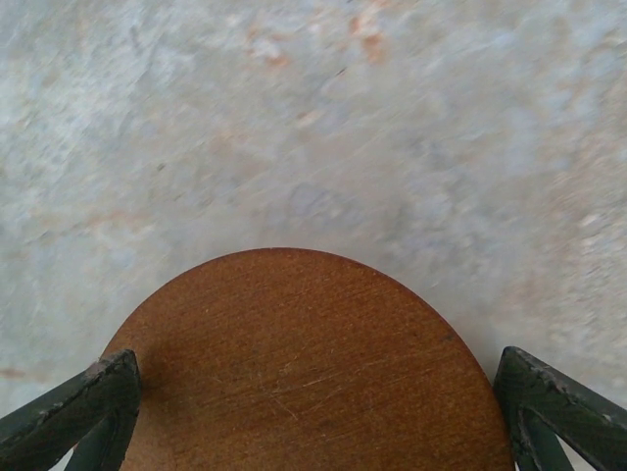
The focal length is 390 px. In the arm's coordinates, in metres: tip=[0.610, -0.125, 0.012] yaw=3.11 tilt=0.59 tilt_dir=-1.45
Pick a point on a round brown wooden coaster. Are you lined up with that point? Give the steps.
Round brown wooden coaster: at (305, 373)
Spot straight below the gripper: (317, 369)
Gap right in the picture ≈ -0.002 m
Gap up in the picture ≈ 0.001 m
Picture right, in the arm's axes = (cos(yaw), sin(yaw)) = (cos(3.11), sin(3.11)) = (-1.000, 0.032)
Picture up, in the arm's axes = (-sin(yaw), cos(yaw)) = (-0.032, -1.000)
Move = gap right × picture right + gap up × picture up = -0.002 × (-1.000, 0.032) + 0.001 × (-0.032, -1.000) = (0.002, -0.001) m
Goal = tip + move = (0.610, -0.125) + (0.002, -0.001) = (0.612, -0.126) m
Distance to move = √(0.002² + (-0.001)²) = 0.002 m
Lined up (within 0.02 m)? 0.002 < 0.02, so yes
